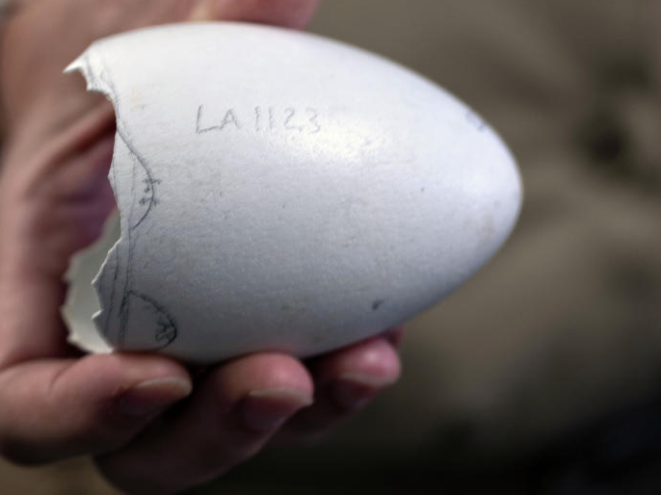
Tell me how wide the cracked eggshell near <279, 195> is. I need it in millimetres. I'd estimate 64mm.
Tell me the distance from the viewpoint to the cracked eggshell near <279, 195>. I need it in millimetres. The depth is 246mm.
